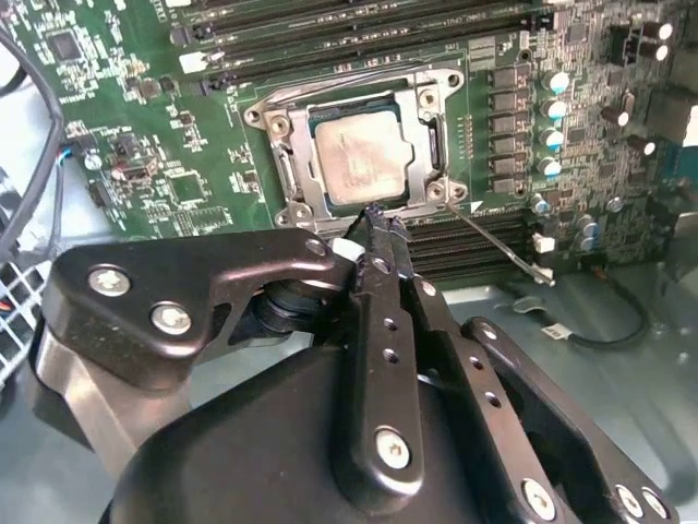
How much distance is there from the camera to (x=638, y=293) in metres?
0.227

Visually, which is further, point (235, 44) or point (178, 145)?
point (178, 145)

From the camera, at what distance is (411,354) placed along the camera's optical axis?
86 mm

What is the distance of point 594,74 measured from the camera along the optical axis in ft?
0.634

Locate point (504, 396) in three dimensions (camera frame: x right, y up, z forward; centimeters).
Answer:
(3.1, -2.7, 8.6)

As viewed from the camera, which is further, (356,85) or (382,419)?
(356,85)

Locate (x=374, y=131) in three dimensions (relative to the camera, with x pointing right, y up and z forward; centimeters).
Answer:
(1.3, 6.0, 20.1)

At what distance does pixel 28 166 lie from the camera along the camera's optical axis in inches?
9.16

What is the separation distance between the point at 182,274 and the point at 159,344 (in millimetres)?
18

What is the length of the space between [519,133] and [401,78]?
0.064 meters

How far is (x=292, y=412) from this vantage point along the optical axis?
2.68 inches

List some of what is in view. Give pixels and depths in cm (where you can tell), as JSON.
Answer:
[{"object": "locking lever", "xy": [496, 241]}, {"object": "cpu cover", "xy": [300, 164], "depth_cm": 21.0}]

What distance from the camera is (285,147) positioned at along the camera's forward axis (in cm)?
21.0

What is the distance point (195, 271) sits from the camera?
81 millimetres

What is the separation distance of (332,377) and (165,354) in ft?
0.097

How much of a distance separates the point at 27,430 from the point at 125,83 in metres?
0.187

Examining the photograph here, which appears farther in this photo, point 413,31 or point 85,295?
point 413,31

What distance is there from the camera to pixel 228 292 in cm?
8.7
